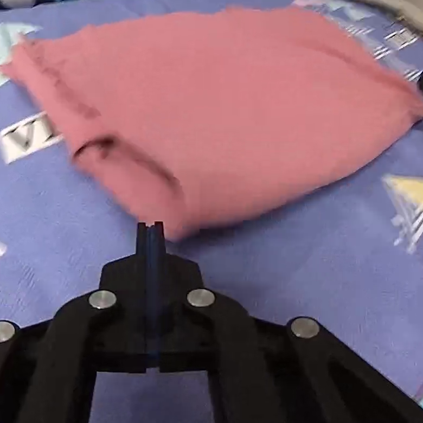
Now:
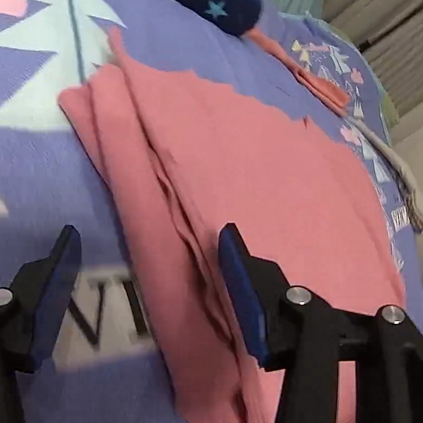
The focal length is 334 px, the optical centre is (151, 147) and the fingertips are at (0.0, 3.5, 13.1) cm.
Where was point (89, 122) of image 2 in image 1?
[14, 74]
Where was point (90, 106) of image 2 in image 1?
[12, 69]
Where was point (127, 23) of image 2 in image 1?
[44, 26]
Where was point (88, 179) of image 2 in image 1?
[18, 93]
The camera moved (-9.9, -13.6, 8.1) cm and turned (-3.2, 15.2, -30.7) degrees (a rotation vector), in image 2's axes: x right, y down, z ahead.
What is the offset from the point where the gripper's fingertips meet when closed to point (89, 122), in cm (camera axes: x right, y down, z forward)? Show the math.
Same point in image 1: (14, 74)
Lens distortion: too large to triangulate
Depth: about 14.9 cm
Right of the camera = (x - centre x) * depth / focal length = (89 - 151) * 14.9 / 334 = -2.8 cm
Down from the camera = (y - centre y) * depth / focal length = (122 - 147) * 14.9 / 334 = -1.1 cm
Offset = (right, down, depth) - fingertips = (-2.8, -1.1, 14.9) - (0.0, 3.5, 13.1) = (-2.8, -4.6, 1.8) cm
Between the fingers? no
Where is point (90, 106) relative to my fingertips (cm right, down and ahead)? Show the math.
Same point in image 1: (12, 69)
Lens distortion: too large to triangulate
Depth: about 15.2 cm
Right of the camera = (x - centre x) * depth / focal length = (90 - 151) * 15.2 / 334 = -2.8 cm
Down from the camera = (y - centre y) * depth / focal length = (106 - 147) * 15.2 / 334 = -1.9 cm
Offset = (right, down, depth) - fingertips = (-2.8, -1.9, 15.2) - (0.0, 3.5, 13.1) = (-2.8, -5.4, 2.1) cm
Between the fingers? no
